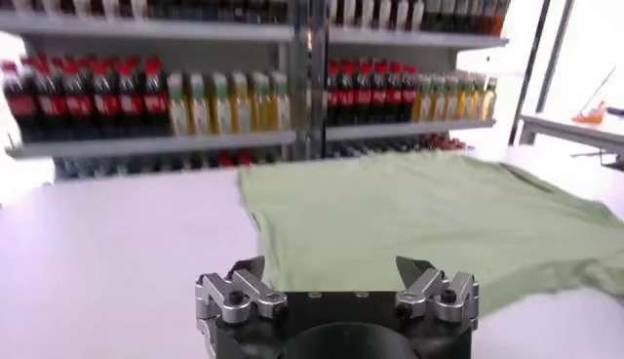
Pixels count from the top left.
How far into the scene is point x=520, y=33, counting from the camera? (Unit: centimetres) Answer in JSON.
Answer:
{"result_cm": 180.6}
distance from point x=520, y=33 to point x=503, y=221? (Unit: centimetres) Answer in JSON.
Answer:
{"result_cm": 189.6}
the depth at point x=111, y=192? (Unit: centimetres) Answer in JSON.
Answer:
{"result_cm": 42.0}
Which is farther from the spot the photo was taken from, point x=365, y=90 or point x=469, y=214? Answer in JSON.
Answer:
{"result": "point x=365, y=90"}
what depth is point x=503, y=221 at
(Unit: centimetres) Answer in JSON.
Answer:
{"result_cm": 42.1}
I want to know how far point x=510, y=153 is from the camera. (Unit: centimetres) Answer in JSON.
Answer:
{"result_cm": 65.1}
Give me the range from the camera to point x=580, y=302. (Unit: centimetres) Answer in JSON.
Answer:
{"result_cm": 30.2}
